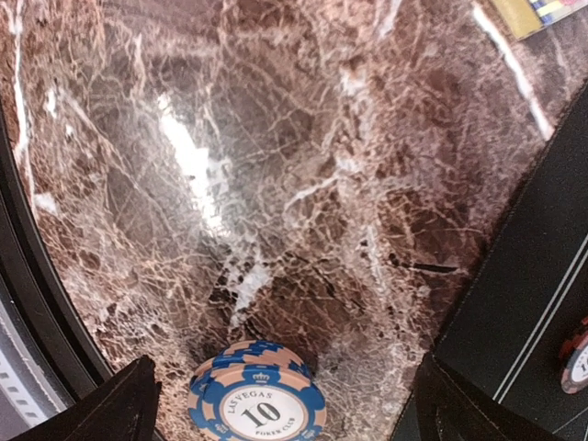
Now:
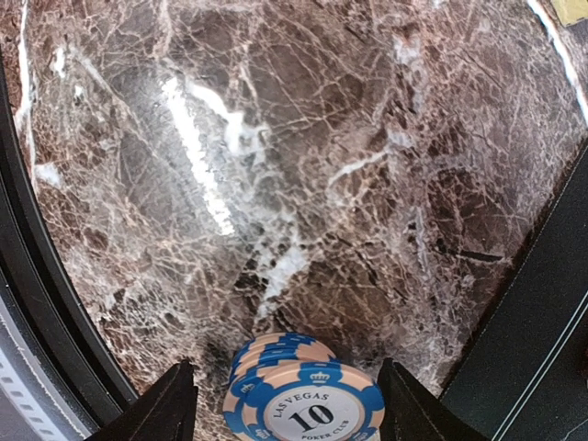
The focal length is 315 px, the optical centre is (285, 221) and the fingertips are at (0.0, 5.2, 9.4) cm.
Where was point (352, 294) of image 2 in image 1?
[312, 305]
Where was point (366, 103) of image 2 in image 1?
[315, 134]
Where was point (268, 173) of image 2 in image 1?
[232, 201]
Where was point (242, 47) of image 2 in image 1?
[205, 89]
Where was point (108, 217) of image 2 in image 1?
[99, 241]
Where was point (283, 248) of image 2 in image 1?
[248, 266]
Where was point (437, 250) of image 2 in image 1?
[390, 264]
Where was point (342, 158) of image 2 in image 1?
[295, 185]
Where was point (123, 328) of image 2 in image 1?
[116, 338]
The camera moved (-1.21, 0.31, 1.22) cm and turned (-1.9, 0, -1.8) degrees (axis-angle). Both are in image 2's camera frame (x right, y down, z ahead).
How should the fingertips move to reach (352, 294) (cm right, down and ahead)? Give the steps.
Same point in image 1: (312, 305)
Lens distortion: small
Corrected for the turn = (312, 305) rotated by (1.9, 0, 1.8) degrees = (309, 295)
Shift in x = 309 - 352 = -43 px
Pixels from centre = 309 - 285 = 24 px
Depth = (focal length · move right - pixels from centre · move ahead) / shift = (315 · (-1.21) - 24 · 1.22) / (-43) = (-381.15 - 29.28) / (-43) = -410.43 / (-43) = 9.5 cm
Right of the camera = (x - centre x) · depth / focal length = (352 - 285) · 9.5 / 315 = 2.0 cm
Down from the camera = (y - centre y) · depth / focal length = (294 - 221) · 9.5 / 315 = 2.2 cm
From the fingertips = (right, down, depth) - fingertips = (2.0, 2.2, 9.5) - (0.0, 5.2, 9.4) = (2.0, -3.0, 0.1) cm
Between the fingers? no
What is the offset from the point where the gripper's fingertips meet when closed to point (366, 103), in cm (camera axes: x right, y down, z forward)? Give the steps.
Same point in image 1: (315, 134)
Lens distortion: too large to triangulate
Depth ≈ 8.0 cm
Right of the camera ≈ 2.2 cm
Down from the camera ≈ -3.2 cm
From the fingertips = (right, down, depth) - fingertips = (2.2, -3.2, 8.0) - (0.0, 5.2, 9.4) = (2.2, -8.4, -1.4) cm
Between the fingers? no
